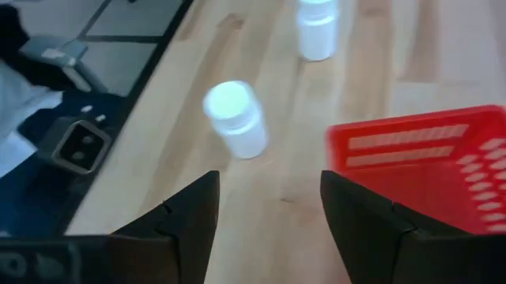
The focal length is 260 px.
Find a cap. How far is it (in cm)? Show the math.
Pixel: (229, 103)
Opposite edges: (204, 111), (255, 99)
Apparent size = √((255 - 204)² + (111 - 99)²) = 52 px
True size ≈ 4.0 cm
Depth = focal length · true size / apparent size = 260 · 4.0 / 52 = 20.0 cm
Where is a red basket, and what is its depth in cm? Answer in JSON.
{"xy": [425, 158], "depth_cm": 20.3}
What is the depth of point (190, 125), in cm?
27.9
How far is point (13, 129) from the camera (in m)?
0.651
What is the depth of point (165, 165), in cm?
26.2
